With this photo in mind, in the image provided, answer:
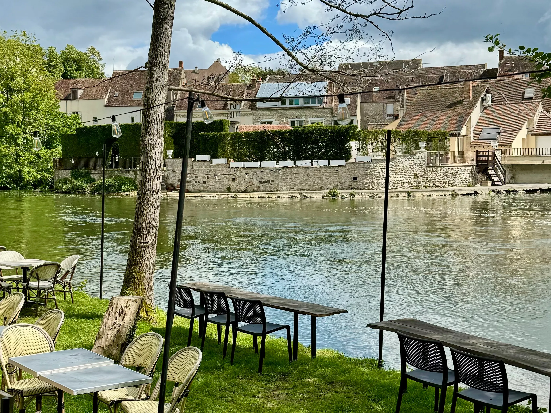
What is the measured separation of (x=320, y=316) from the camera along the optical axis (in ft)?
25.7

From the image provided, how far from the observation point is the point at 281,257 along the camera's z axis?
55.9ft

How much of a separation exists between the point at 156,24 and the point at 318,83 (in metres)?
44.2

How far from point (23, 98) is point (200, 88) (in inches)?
1561

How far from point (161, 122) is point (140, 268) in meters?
2.08

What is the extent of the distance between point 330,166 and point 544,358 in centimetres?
3758

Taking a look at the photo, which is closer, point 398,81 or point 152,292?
point 152,292

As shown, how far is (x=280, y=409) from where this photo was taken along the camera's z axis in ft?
19.1

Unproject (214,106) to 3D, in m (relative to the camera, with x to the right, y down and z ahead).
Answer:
(-5.22, -8.60, 54.69)

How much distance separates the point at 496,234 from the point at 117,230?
13.2 meters

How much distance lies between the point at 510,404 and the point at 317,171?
1500 inches

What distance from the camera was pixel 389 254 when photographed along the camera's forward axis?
1830cm

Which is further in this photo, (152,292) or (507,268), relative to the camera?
(507,268)

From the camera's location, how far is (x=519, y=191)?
148 feet

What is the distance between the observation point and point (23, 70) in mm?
46051

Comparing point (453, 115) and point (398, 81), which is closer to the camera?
point (453, 115)

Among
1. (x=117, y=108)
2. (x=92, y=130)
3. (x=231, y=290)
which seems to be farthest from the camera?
(x=117, y=108)

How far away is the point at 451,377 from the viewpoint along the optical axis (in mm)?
5769

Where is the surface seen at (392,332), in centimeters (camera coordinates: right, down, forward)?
(146, 157, 815)

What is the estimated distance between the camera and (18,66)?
150 ft

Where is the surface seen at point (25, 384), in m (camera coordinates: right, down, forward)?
(-1.98, 1.41, 4.91)

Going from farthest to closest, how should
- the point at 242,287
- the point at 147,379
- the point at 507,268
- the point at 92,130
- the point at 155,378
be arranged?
the point at 92,130 > the point at 507,268 > the point at 242,287 > the point at 155,378 > the point at 147,379

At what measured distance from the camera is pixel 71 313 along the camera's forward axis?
369 inches
